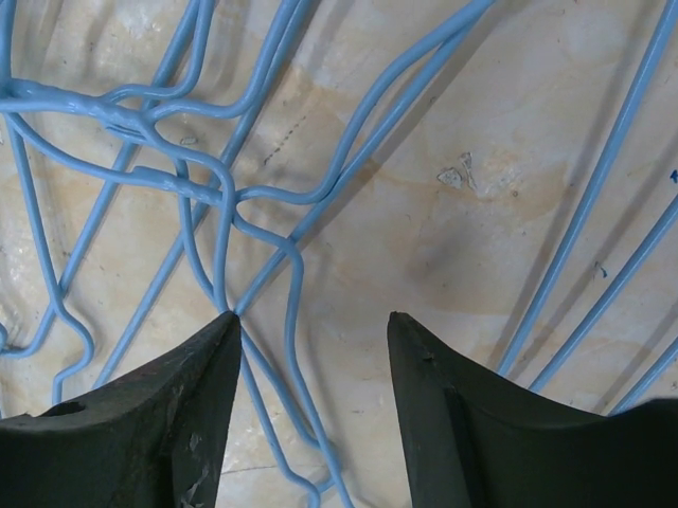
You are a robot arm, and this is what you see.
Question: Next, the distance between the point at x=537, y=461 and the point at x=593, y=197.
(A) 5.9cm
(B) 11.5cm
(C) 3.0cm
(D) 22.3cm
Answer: (B) 11.5cm

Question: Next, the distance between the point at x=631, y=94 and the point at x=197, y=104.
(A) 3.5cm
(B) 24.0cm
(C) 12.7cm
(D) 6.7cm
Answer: (C) 12.7cm

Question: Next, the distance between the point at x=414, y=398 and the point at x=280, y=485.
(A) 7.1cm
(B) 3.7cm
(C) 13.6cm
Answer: (C) 13.6cm

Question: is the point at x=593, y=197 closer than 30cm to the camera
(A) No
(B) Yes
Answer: (B) Yes

